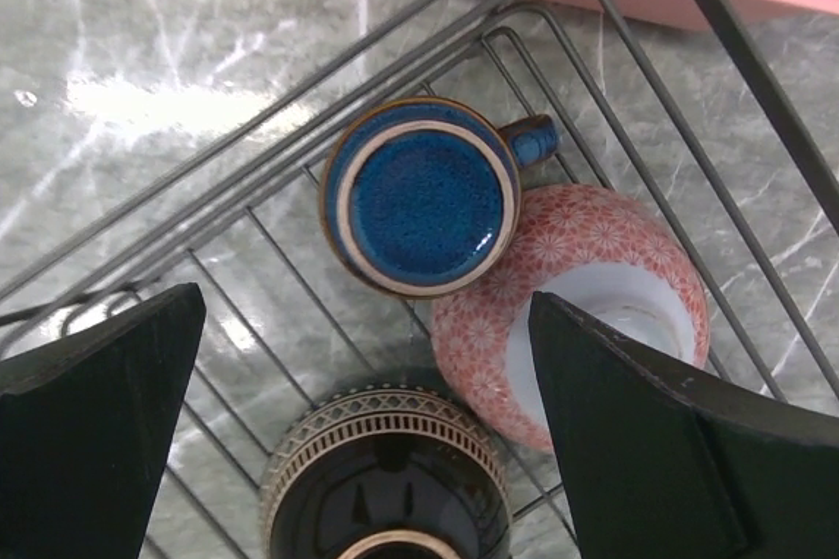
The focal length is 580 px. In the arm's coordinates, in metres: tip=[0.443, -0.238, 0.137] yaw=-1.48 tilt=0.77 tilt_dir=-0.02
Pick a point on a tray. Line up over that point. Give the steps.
Tray: pixel (251, 208)
Where the gripper would land: (361, 286)
Error right in the picture: about -0.045 m
Error up in the picture: about 0.015 m
Picture right, in the arm's axes = (cos(yaw), sin(yaw)) = (cos(-1.48), sin(-1.48)) = (0.091, -0.996)
Picture up, in the arm's axes = (-sin(yaw), cos(yaw)) = (0.996, 0.091)
Move = error right * picture right + error up * picture up = -0.045 * (0.091, -0.996) + 0.015 * (0.996, 0.091) = (0.011, 0.046) m
Goal = tip + move = (0.443, -0.238) + (0.011, 0.046) = (0.454, -0.192) m
Length of the move = sqrt(0.011^2 + 0.046^2) = 0.047 m
Lined up to begin with (within 0.02 m)? 0.047 >= 0.02, so no
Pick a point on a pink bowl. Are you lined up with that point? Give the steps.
Pink bowl: pixel (589, 245)
Where the gripper would land: (361, 286)
Error right in the picture: about 0.084 m
Error up in the picture: about 0.008 m
Picture right, in the arm's axes = (cos(yaw), sin(yaw)) = (cos(-1.48), sin(-1.48)) = (0.091, -0.996)
Picture up, in the arm's axes = (-sin(yaw), cos(yaw)) = (0.996, 0.091)
Move = error right * picture right + error up * picture up = 0.084 * (0.091, -0.996) + 0.008 * (0.996, 0.091) = (0.016, -0.083) m
Goal = tip + move = (0.443, -0.238) + (0.016, -0.083) = (0.459, -0.321) m
Length of the move = sqrt(0.016^2 + (-0.083)^2) = 0.085 m
Lined up (within 0.02 m)? 0.085 >= 0.02, so no
